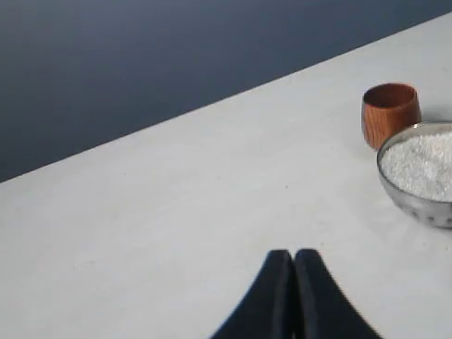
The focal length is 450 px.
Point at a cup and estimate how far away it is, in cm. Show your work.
Pixel: (391, 109)
Opposite edges: (362, 126), (415, 91)
Apparent size = √((415 − 362)² + (126 − 91)²) = 64 px
Actual size ≈ 7.9 cm
Depth = focal length × actual size ÷ apparent size = 450 × 7.9 ÷ 64 = 55.5 cm
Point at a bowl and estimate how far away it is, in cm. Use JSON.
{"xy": [438, 213], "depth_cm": 44.2}
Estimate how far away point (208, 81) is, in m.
1.083
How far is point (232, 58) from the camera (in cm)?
107.7
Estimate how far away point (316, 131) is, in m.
0.690
